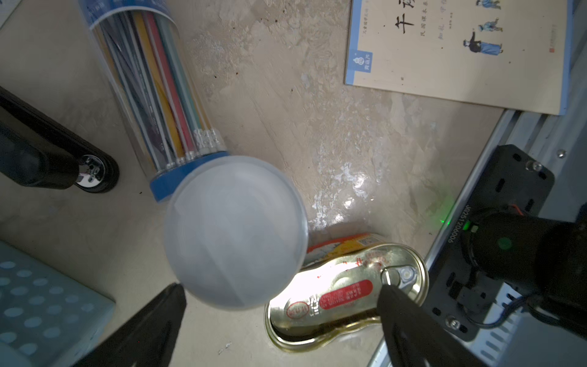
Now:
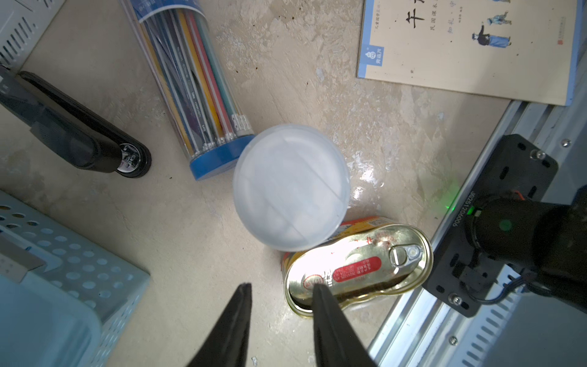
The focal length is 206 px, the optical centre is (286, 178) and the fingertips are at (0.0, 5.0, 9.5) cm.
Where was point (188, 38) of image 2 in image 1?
[146, 44]
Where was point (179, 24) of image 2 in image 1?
[136, 28]
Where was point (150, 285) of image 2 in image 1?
[114, 315]
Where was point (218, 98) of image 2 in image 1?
[178, 112]
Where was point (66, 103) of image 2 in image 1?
[19, 109]
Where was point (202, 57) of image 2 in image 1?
[161, 67]
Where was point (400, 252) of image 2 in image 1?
[393, 274]
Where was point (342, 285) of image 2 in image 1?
[330, 313]
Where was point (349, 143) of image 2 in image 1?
[337, 154]
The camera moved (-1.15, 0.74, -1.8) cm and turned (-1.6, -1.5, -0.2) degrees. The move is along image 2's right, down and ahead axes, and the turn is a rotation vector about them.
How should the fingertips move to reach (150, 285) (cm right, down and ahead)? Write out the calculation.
In image 1: (114, 315)
Lens distortion: small
With the camera's turn undone = (114, 315) rotated by (1.6, 1.5, 0.2) degrees = (125, 304)
Shift in x = 125 − 150 = -25 px
Pixels from centre = 125 − 286 = -161 px
Depth = (focal length × move right − pixels from centre × move ahead) ÷ shift = (206 × (-1.15) − (-161) × (-1.8)) ÷ (-25) = (-236.9 − 289.8) ÷ (-25) = -526.7 ÷ (-25) = 21.1 cm
Right of the camera ≈ -13.9 cm
Down from the camera ≈ 10.3 cm
Offset = (right, down, depth) − fingertips = (-13.9, 10.3, 21.1) − (0.0, 5.0, 9.5) = (-13.9, 5.3, 11.6) cm
Would closing now pinch that exact spot? no
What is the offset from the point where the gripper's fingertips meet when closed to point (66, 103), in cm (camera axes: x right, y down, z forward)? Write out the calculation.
In image 1: (19, 109)
Lens distortion: small
With the camera's turn undone = (19, 109) rotated by (1.6, 1.5, 0.2) degrees = (31, 104)
Shift in x = 31 − 66 = -35 px
Pixels from centre = 31 − 286 = -255 px
Depth = (focal length × move right − pixels from centre × move ahead) ÷ shift = (206 × (-1.15) − (-255) × (-1.8)) ÷ (-35) = (-236.9 − 459) ÷ (-35) = -695.9 ÷ (-35) = 19.9 cm
Right of the camera ≈ -21.3 cm
Down from the camera ≈ -6.8 cm
Offset = (right, down, depth) − fingertips = (-21.3, -6.8, 19.9) − (0.0, 5.0, 9.5) = (-21.3, -11.8, 10.4) cm
Would closing now pinch that exact spot? no
